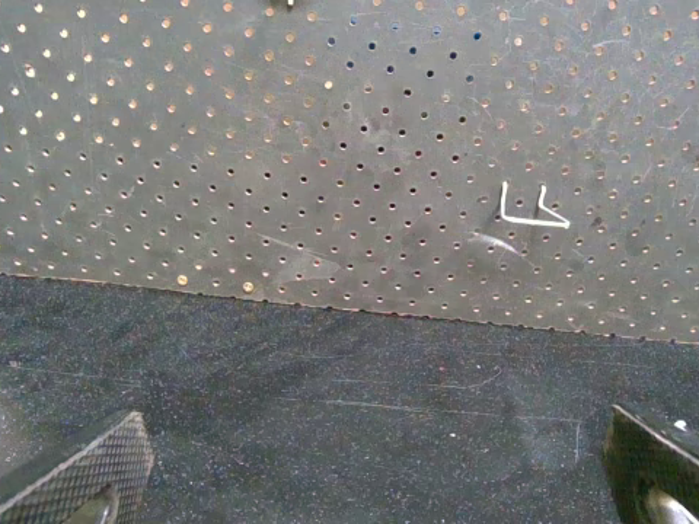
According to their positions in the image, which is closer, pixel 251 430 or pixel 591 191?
pixel 251 430

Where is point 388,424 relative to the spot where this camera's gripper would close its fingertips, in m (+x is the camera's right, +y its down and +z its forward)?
(0.021, 0.065, 0.196)

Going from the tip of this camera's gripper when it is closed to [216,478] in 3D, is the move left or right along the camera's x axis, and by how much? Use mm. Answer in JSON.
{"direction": "left", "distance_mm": 74}

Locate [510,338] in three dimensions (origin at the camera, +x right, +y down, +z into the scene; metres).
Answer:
(0.128, 0.060, 0.369)

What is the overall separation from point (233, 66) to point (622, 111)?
26.0cm

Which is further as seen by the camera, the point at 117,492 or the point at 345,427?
the point at 345,427

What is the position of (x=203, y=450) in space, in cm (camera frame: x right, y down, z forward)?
(-8.2, 10.6, 26.6)

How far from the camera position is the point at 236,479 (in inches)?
9.94

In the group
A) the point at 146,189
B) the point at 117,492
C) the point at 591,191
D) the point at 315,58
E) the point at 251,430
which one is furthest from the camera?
the point at 146,189

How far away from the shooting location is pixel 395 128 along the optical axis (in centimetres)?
32.4

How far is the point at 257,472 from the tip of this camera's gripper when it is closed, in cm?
18.7

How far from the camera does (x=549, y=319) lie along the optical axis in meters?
0.377

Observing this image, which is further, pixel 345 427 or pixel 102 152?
pixel 102 152

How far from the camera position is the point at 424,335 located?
36.8cm

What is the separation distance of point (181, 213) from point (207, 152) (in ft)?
0.176

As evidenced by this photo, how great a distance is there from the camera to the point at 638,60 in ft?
0.957

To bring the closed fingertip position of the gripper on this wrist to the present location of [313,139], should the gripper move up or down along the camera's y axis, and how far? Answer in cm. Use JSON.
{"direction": "up", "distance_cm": 12.2}

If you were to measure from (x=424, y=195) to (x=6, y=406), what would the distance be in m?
0.294

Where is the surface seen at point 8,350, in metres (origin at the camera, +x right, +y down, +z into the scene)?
(-0.224, 0.058, 0.315)

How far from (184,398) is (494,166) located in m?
0.257

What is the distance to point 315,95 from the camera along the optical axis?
0.319m

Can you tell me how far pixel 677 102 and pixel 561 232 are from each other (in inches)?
4.34

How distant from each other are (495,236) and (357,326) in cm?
12.7

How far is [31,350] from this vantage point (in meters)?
0.317

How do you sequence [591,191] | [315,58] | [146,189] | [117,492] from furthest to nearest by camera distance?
[146,189], [591,191], [315,58], [117,492]

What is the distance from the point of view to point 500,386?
324mm

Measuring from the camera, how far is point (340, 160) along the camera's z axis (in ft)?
1.106
